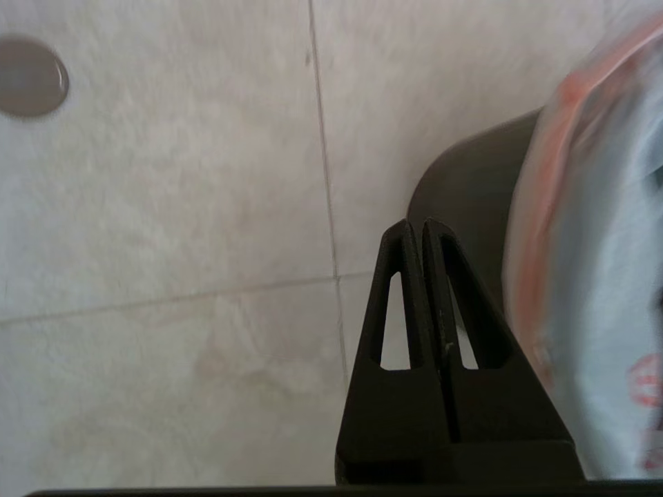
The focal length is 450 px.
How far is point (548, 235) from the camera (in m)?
0.164
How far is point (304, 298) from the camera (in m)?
0.418
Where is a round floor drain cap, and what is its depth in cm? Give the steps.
Position in the image: (21, 75)
Edge pixels: (1, 111), (40, 41)
Size in pixels = √((40 − 1)² + (111 − 41)²) = 80 px
Physical size ≈ 6.1 cm
Depth = focal length × physical size ÷ size in pixels = 450 × 6.1 ÷ 80 = 34.3 cm
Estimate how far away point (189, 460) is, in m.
0.410
